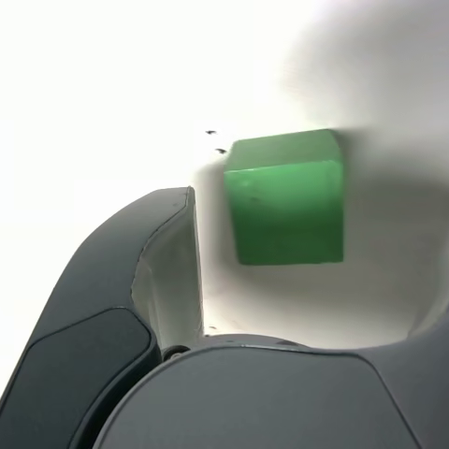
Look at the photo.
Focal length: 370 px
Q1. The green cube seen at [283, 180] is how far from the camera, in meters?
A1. The green cube seen at [283, 180] sits about 0.119 meters away.

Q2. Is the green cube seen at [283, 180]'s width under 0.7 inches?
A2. no

